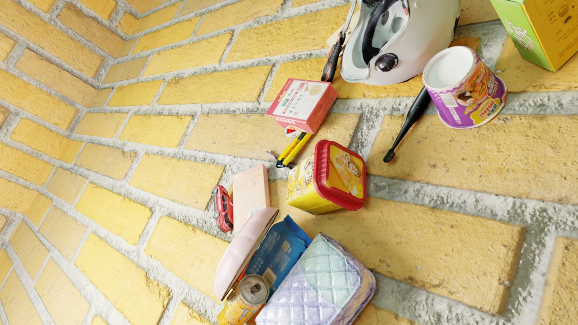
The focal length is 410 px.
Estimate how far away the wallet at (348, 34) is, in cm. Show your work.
Endpoints: (359, 14), (339, 54)
Actual size ≈ 10.6 cm
Apparent size = sqrt((359 - 339)^2 + (54 - 14)^2) = 45 px
Depth = focal length * actual size / apparent size = 410 * 10.6 / 45 = 96.6 cm
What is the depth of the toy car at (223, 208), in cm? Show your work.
Endpoints: (221, 185), (224, 232)
Actual size ≈ 11.2 cm
Apparent size = sqrt((224 - 221)^2 + (232 - 185)^2) = 47 px
Depth = focal length * actual size / apparent size = 410 * 11.2 / 47 = 97.7 cm
